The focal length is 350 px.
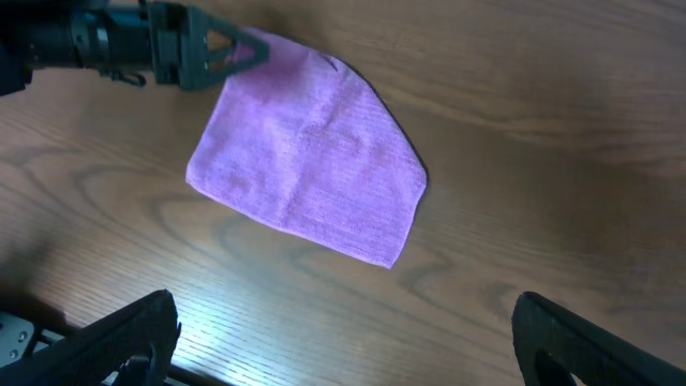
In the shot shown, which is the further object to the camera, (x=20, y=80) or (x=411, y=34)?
(x=411, y=34)

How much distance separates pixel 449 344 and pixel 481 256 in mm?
106

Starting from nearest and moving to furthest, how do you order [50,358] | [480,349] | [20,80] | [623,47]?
[50,358] → [20,80] → [480,349] → [623,47]

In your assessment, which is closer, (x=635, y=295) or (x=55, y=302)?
(x=635, y=295)

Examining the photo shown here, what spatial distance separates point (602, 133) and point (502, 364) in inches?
12.16

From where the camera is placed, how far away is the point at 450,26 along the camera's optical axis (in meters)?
0.480

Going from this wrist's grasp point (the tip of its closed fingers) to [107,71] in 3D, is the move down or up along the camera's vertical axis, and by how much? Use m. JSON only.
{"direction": "up", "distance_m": 0.141}

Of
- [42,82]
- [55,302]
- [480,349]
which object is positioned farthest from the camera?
[42,82]

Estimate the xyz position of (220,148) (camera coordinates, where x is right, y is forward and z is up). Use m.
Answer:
(-0.153, 0.444, 0.055)

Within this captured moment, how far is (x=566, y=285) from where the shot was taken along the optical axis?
1.293 ft

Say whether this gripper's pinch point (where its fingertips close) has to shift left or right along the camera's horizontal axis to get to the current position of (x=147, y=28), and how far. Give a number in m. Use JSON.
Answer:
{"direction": "left", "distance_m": 0.162}

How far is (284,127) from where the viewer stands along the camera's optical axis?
0.440 meters

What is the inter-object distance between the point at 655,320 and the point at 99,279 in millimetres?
645

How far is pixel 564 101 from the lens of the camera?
0.446 meters

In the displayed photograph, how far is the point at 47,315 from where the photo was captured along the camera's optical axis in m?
0.413

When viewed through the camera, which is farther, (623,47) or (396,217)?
(623,47)

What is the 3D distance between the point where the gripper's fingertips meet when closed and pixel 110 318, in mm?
54

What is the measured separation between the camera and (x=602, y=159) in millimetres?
427

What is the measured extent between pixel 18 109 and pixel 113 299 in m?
0.308

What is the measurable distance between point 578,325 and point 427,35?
0.478 m

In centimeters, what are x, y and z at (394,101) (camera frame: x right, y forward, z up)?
(7.3, 45.7, 11.8)

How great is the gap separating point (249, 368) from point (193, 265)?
0.447ft

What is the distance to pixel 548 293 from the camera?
15.48 inches

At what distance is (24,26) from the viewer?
0.260 metres

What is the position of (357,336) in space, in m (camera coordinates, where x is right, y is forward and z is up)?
(0.020, 0.392, -0.163)

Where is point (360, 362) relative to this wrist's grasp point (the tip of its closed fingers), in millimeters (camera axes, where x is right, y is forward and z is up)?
(24, 291, -156)

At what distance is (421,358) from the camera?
383mm
